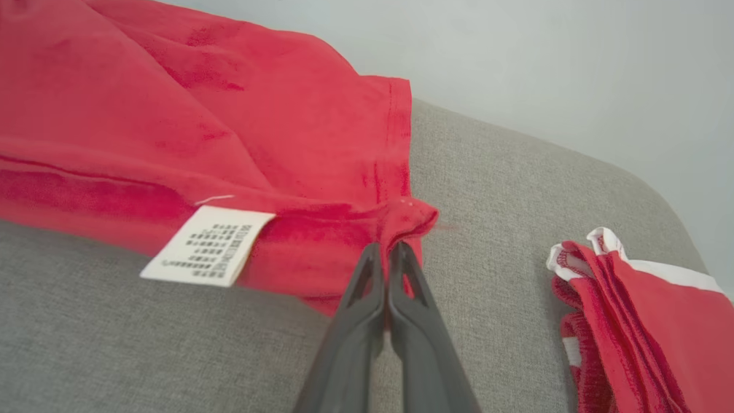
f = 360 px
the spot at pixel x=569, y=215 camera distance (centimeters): 27.5
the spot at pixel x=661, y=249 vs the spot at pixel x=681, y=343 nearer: spot at pixel x=681, y=343
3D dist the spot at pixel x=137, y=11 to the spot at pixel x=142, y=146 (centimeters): 18.3
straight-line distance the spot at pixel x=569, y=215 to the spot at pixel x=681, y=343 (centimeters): 12.8
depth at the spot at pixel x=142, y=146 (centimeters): 18.4
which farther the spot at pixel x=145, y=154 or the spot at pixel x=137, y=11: spot at pixel x=137, y=11
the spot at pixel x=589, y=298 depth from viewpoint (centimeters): 17.1
